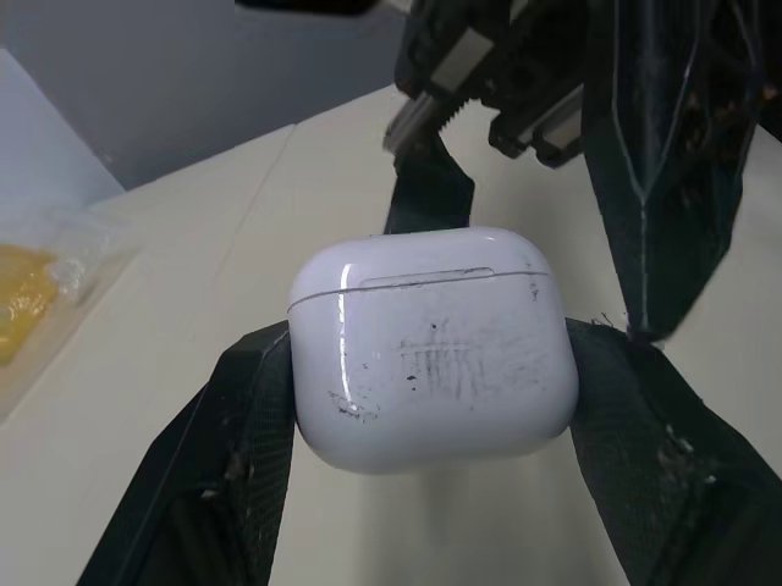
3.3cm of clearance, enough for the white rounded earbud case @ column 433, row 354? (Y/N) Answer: N
